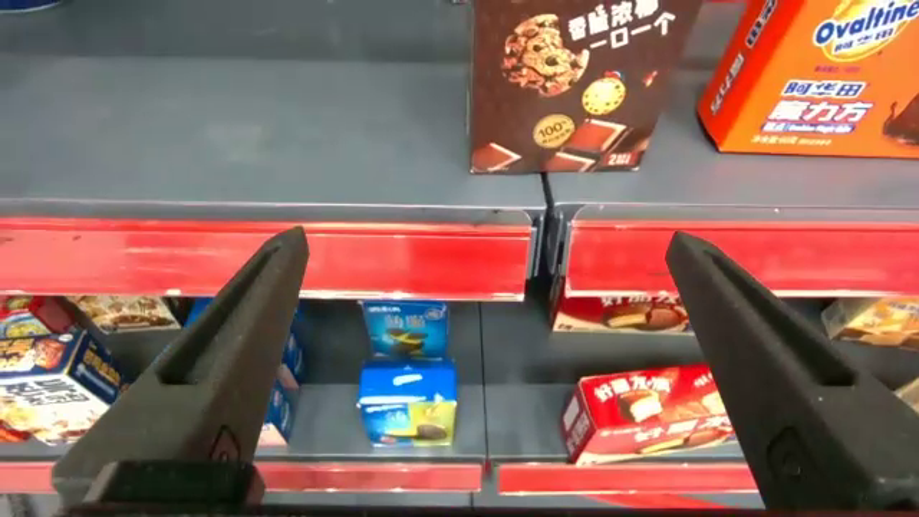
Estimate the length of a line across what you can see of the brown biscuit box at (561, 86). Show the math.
True size ≈ 8.3 cm
Edge pixels: (471, 86), (668, 86)
Size in the image = 668 − 471 = 197 px
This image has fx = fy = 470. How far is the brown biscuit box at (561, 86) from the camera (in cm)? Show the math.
Distance = focal length × true size / size in the image = 470 × 8.3 / 197 = 19.8 cm
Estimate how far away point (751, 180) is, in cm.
22.4
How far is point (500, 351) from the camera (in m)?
0.576
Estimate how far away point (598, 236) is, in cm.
21.3
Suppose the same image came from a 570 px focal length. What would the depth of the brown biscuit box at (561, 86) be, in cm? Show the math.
Distance = focal length × true size / size in the image = 570 × 8.3 / 197 = 24.0 cm
